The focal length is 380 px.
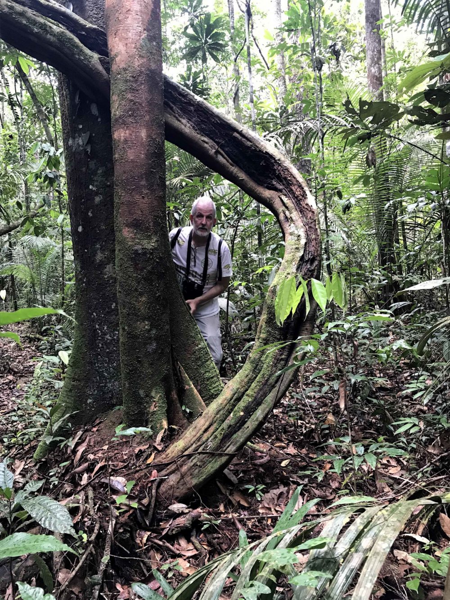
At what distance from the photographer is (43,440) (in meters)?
2.53

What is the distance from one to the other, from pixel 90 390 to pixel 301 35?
7661 millimetres

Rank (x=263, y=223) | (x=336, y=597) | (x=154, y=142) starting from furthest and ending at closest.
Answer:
(x=263, y=223)
(x=154, y=142)
(x=336, y=597)

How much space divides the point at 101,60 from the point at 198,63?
34.9 ft

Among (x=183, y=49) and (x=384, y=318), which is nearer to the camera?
(x=384, y=318)

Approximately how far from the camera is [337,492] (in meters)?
2.11

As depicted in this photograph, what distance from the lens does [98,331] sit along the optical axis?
2.78 m

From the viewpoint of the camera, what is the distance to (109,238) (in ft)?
9.22

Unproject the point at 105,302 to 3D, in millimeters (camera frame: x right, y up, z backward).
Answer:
(-869, -16, -2785)

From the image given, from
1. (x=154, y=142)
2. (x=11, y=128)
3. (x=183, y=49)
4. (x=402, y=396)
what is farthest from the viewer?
(x=11, y=128)

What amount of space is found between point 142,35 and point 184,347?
2.14 meters

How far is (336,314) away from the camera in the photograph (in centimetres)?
454

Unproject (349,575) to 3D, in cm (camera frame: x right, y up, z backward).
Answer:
(31, -69, -95)

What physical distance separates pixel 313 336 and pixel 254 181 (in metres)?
1.43

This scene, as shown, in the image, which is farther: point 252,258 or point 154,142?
point 252,258

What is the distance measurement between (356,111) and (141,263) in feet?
5.41

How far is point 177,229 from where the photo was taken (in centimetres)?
364

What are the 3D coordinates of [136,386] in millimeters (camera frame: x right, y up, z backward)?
(-565, -552, -2434)

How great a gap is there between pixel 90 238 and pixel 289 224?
1435mm

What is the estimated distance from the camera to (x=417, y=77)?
1.59 metres

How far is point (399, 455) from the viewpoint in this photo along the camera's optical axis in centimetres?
227

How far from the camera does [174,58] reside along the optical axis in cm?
1523

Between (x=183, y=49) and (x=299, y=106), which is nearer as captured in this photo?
(x=299, y=106)
